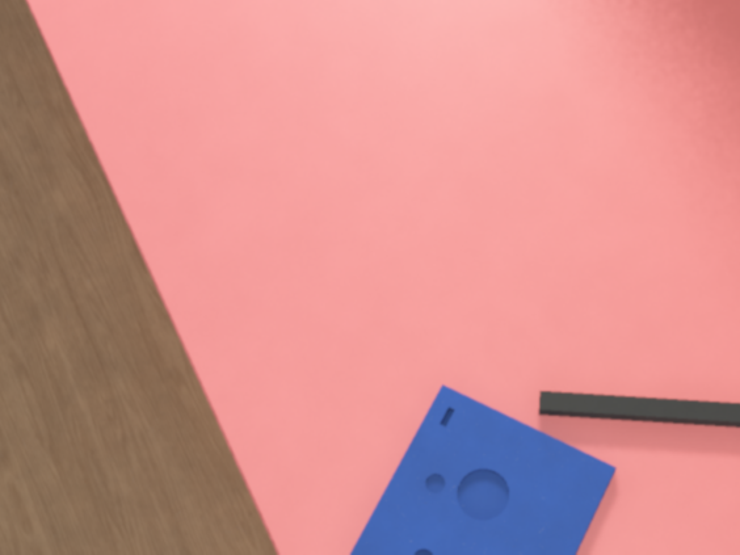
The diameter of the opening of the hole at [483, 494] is 0.041 meters.
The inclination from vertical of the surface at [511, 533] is 90°.
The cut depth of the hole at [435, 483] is 0.004 meters.
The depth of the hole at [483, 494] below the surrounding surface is 0.005 meters.
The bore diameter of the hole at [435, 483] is 0.015 meters.
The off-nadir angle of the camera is 25°.
